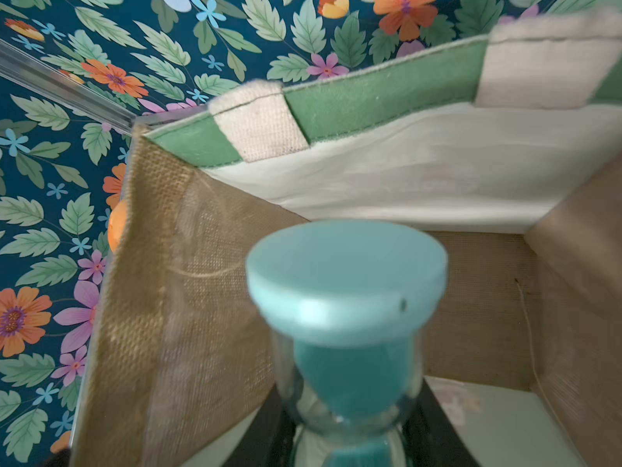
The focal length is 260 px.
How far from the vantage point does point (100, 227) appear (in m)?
0.59

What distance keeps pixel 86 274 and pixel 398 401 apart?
699mm

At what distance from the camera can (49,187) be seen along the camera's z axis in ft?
1.73

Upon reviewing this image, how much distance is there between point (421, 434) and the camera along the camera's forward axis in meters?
0.06

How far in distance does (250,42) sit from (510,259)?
395 mm

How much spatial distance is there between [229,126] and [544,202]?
8.35 inches

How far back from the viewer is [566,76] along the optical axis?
0.261 ft

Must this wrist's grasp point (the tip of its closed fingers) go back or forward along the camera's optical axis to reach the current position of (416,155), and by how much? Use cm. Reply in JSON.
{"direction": "forward", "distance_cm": 3.9}

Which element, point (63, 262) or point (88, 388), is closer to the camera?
point (88, 388)

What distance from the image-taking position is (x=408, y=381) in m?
0.07

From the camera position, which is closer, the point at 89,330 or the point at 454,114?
the point at 454,114

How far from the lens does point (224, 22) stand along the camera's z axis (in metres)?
0.33

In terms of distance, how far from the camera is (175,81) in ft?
1.49

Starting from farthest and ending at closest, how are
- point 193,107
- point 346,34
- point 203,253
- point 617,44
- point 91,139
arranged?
point 91,139 > point 193,107 > point 346,34 > point 203,253 > point 617,44

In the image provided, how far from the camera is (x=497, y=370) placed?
243 mm

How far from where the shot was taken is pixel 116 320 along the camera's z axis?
0.417ft

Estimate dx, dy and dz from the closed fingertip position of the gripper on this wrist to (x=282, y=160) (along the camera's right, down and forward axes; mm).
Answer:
(-29, -85, 42)

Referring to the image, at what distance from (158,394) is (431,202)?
0.21 metres

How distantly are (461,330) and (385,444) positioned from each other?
0.25 metres

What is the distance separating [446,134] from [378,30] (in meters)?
0.25

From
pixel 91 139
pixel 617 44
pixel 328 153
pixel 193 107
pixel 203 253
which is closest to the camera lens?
pixel 617 44

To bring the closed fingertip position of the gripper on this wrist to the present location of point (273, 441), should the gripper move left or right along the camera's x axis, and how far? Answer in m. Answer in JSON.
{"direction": "left", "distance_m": 0.023}

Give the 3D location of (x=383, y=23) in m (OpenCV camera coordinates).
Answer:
(0.084, -0.223, 0.286)

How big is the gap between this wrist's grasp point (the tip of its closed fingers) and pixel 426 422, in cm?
3.5

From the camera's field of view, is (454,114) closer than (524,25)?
No

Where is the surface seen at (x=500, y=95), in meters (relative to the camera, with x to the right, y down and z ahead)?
(0.072, -0.049, 0.091)

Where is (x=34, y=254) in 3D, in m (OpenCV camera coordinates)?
(-0.484, 0.034, 0.515)
